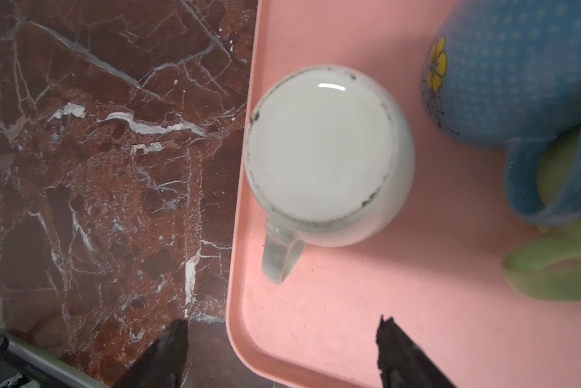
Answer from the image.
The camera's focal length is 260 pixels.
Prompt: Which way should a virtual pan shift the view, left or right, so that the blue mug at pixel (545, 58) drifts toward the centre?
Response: right

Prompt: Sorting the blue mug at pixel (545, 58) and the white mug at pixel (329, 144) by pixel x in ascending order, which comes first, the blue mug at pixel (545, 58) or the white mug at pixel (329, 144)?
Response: the white mug

